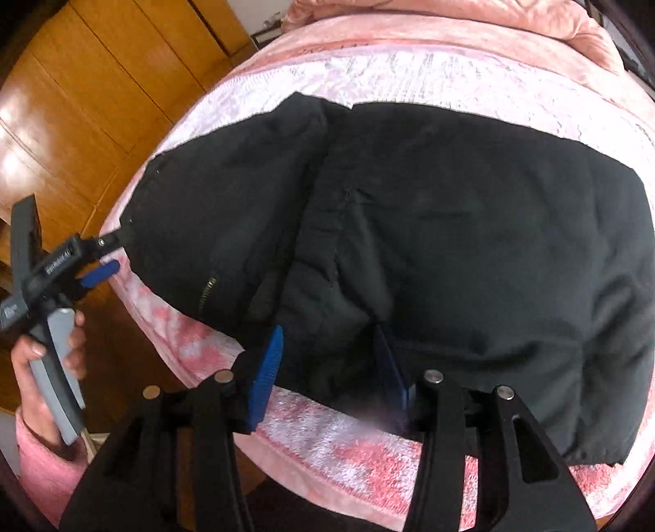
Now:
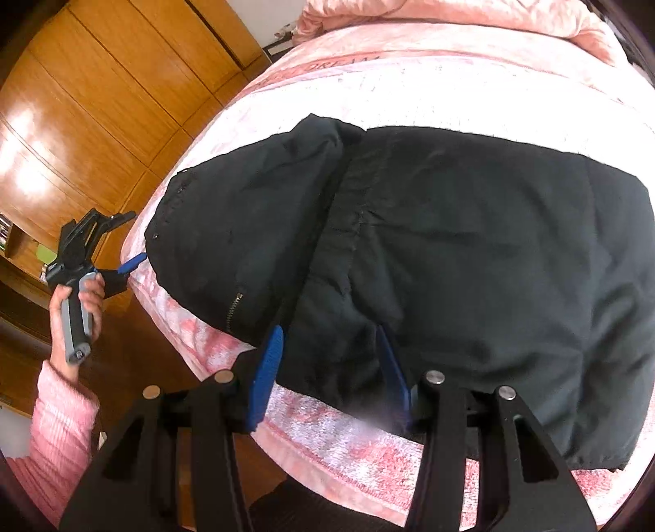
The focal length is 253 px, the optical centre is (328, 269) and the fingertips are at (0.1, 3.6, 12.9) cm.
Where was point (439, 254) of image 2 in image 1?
[433, 237]
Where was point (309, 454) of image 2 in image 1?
[289, 454]
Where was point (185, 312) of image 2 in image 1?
[157, 299]
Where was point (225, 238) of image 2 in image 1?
[201, 221]
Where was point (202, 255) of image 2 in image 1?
[177, 238]
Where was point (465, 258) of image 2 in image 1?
[460, 242]
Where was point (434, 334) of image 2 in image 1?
[427, 323]
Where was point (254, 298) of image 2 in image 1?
[229, 284]
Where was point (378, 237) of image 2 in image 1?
[365, 218]
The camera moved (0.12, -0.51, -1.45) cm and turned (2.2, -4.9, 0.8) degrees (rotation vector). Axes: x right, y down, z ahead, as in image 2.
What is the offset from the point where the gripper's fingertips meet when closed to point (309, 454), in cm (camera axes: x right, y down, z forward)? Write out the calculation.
In image 1: (289, 454)
Lens distortion: too large to triangulate
Depth ≈ 13.2 cm
Right of the camera ≈ -1.2 cm
Down from the camera ≈ 12.1 cm
Offset = (right, down, depth) - fingertips = (-1.2, 12.1, 13.2) - (0.1, 3.6, 12.9) = (-1.3, 8.5, 0.3) cm
Between the fingers? no
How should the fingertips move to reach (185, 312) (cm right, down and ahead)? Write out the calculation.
In image 1: (157, 299)
Lens distortion: too large to triangulate
Depth ≈ 26.1 cm
Right of the camera ≈ -16.8 cm
Down from the camera ≈ 5.1 cm
Offset = (right, down, depth) - fingertips = (-16.8, 5.1, 26.1) - (0.1, 3.6, 12.9) = (-16.9, 1.5, 13.2) cm
Between the fingers? no
